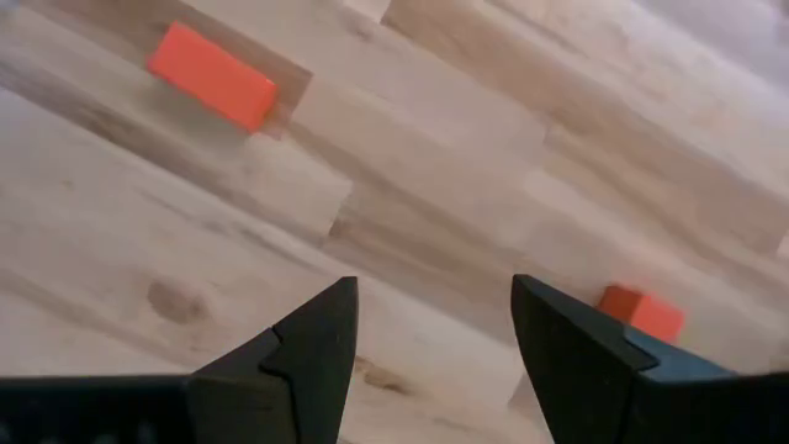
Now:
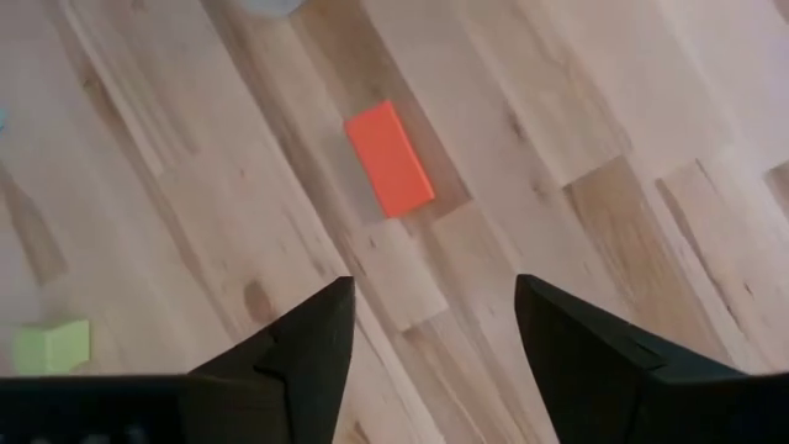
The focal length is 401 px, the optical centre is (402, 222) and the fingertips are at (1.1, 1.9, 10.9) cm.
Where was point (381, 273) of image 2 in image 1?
[273, 191]
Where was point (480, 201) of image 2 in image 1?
[321, 74]
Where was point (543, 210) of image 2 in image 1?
[375, 48]
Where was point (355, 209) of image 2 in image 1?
[213, 147]
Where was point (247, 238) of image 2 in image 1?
[117, 246]
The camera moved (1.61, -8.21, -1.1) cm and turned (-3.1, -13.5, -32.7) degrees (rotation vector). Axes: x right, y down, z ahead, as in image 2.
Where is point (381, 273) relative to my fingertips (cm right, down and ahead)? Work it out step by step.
Match in image 1: (273, 191)
Lens distortion: small
Corrected for the turn = (273, 191) rotated by (3.1, 13.5, 32.7) degrees = (408, 134)
Disparity in y = 134 - 273 = -139 px
Pixels from centre = 134 - 222 = -88 px
Depth = (focal length · move down - pixels from centre · move ahead) / disparity = (401 · (-8.21) - (-88) · (-1.1)) / (-139) = (-3292.21 - 96.8) / (-139) = -3389.01 / (-139) = 24.4 cm
Right of the camera = (x - centre x) · depth / focal length = (381 - 402) · 24.4 / 401 = -1.3 cm
Down from the camera = (y - centre y) · depth / focal length = (273 - 222) · 24.4 / 401 = 3.1 cm
From the fingertips = (right, down, depth) - fingertips = (-1.3, 3.1, 24.4) - (1.1, 1.9, 10.9) = (-2.4, 1.2, 13.5) cm
Between the fingers? no
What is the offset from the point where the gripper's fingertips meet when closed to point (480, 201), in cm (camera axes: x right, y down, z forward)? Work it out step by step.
Match in image 1: (321, 74)
Lens distortion: small
Corrected for the turn = (321, 74) rotated by (3.1, 13.5, 32.7) degrees = (512, 55)
Disparity in y = 55 - 201 = -146 px
Pixels from centre = 55 - 222 = -167 px
Depth = (focal length · move down - pixels from centre · move ahead) / disparity = (401 · (-8.21) - (-167) · (-1.1)) / (-146) = (-3292.21 - 183.7) / (-146) = -3475.91 / (-146) = 23.8 cm
Right of the camera = (x - centre x) · depth / focal length = (480 - 402) · 23.8 / 401 = 4.6 cm
Down from the camera = (y - centre y) · depth / focal length = (201 - 222) · 23.8 / 401 = -1.2 cm
From the fingertips = (right, down, depth) - fingertips = (4.6, -1.2, 23.8) - (1.1, 1.9, 10.9) = (3.5, -3.1, 12.9) cm
Between the fingers? no
